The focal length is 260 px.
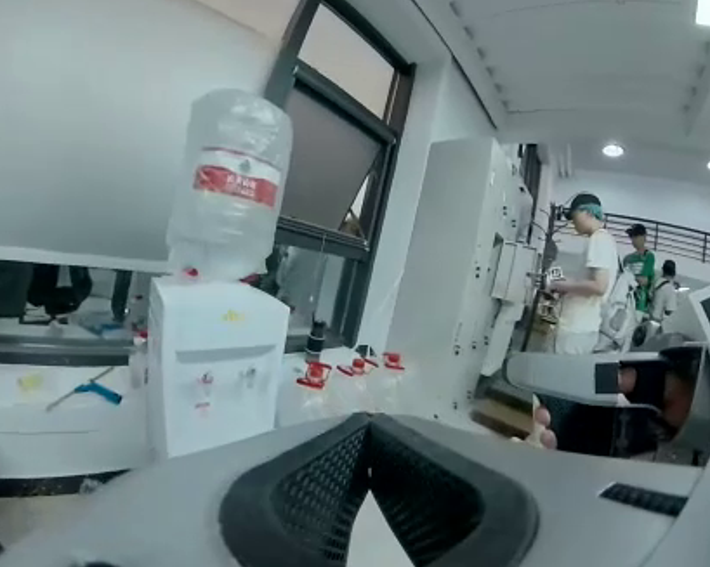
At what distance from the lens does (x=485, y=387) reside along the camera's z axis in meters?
2.083

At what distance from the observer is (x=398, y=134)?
174.2 centimetres

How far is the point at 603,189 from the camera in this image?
4.288 meters

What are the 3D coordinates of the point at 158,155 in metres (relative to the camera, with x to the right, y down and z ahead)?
(-0.810, -0.526, 0.876)

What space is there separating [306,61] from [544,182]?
6.870 m

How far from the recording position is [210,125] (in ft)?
1.622

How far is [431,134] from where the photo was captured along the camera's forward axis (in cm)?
159.6

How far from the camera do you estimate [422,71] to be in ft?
5.537

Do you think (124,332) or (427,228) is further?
(427,228)

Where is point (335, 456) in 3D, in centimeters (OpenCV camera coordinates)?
(-0.7, 6.3, 8.5)

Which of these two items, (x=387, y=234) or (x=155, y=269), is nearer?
(x=155, y=269)

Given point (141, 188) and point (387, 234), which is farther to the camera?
point (387, 234)

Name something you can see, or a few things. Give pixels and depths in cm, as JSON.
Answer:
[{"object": "dispenser", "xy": [212, 384], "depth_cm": 57.3}]

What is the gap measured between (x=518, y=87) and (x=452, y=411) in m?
2.983

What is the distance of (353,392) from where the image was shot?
1181 millimetres

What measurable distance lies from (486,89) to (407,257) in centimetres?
197.9

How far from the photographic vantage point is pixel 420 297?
153.5 centimetres

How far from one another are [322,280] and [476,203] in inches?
45.05
